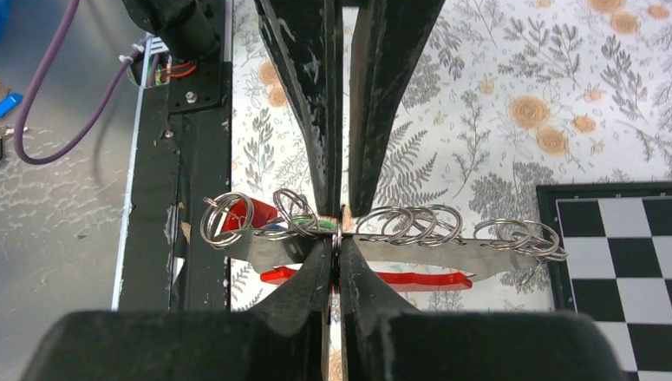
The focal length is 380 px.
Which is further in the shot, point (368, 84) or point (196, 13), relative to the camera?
point (196, 13)

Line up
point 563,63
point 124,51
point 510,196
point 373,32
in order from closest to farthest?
point 373,32
point 510,196
point 563,63
point 124,51

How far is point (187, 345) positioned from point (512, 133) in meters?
0.421

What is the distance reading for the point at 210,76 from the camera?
0.483m

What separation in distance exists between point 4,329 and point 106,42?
398 mm

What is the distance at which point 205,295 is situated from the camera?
1.251 feet

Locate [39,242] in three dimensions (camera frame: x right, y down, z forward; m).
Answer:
(-0.349, 0.061, 0.437)

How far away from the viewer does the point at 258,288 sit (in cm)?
37.6

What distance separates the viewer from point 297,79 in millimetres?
99

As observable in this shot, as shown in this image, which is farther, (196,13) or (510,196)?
(196,13)

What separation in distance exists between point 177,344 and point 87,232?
0.487m

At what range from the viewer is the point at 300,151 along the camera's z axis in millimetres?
429

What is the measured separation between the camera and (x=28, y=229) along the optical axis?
446mm

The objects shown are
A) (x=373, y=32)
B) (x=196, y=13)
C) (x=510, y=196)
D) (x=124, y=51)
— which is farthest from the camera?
(x=124, y=51)

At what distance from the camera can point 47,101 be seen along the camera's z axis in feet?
1.721

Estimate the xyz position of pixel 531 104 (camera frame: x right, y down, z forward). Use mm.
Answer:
(212, -93, 405)

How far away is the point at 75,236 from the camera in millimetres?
432

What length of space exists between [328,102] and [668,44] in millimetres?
491

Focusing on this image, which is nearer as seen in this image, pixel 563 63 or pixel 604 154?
pixel 604 154

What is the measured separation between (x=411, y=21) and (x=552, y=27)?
44.2 centimetres

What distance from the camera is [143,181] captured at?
1.457 feet

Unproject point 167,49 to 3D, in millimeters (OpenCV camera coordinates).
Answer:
(-235, -196, 526)

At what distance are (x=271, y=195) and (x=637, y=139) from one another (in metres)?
0.379
